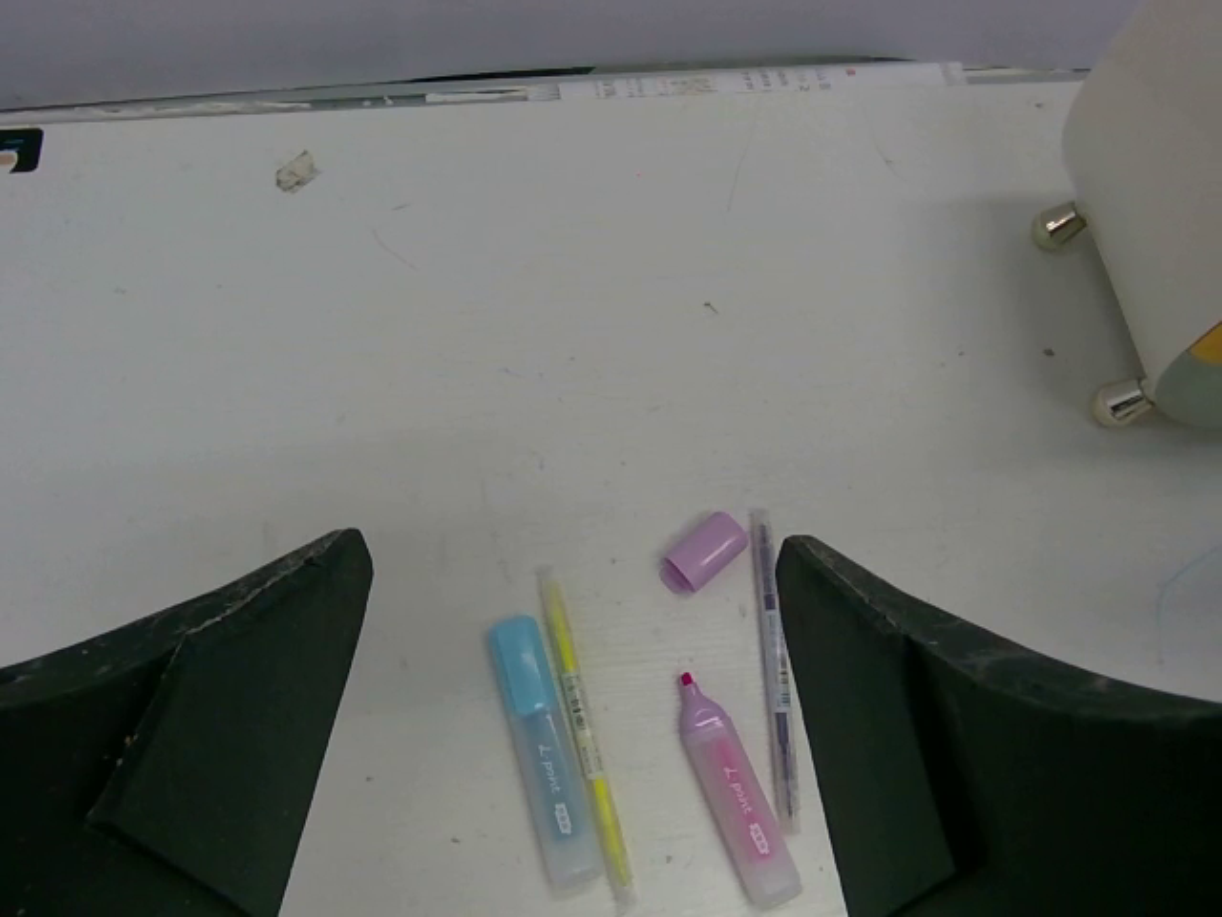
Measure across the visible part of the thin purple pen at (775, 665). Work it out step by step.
Actual size ~ 15.3 cm
Edges: (761, 510), (790, 829)
Size in pixels = sqrt((790 - 761)**2 + (829 - 510)**2) = 320 px
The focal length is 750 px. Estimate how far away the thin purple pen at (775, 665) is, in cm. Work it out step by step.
Depth = focal length * actual size / size in pixels = 750 * 15.3 / 320 = 35.9 cm
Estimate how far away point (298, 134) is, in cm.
47.2
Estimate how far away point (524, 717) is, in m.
0.339
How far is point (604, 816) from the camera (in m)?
0.332
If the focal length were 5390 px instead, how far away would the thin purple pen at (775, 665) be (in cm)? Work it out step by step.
Depth = focal length * actual size / size in pixels = 5390 * 15.3 / 320 = 257.7 cm
